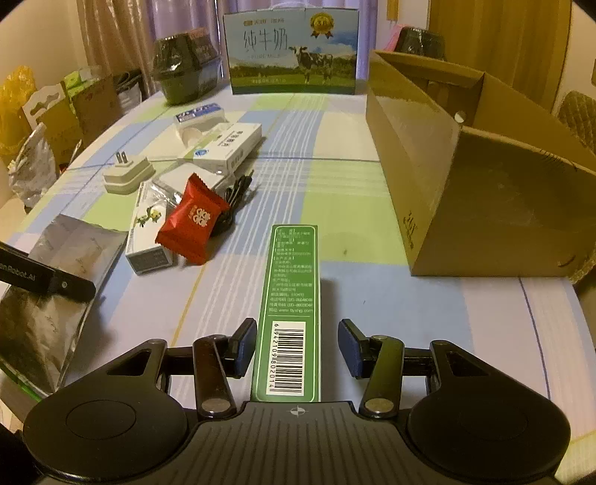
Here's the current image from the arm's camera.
Prompt: So how far away from us is point <157, 90> in this picture, in cm? A rough figure will do.
Response: 131cm

Prompt: 80cm — is point <332, 84> closer than that to the camera? Write 1 for yes and 0 for no.
Response: 1

Prompt: Pick the nearer of point <214, 346> and point <417, 322>.
Response: point <214, 346>

Prompt: Depth estimate for point <195, 353>, please. Give it in cm. A rough figure will do.
Response: 8cm

Prompt: I'd like the distance from the camera to point <76, 266>. Give it in cm. A rough figure will do.
Response: 19cm

Prompt: Point <76, 266> from point <195, 236>, distance, in cm? A rough figure will do.
Response: 12cm

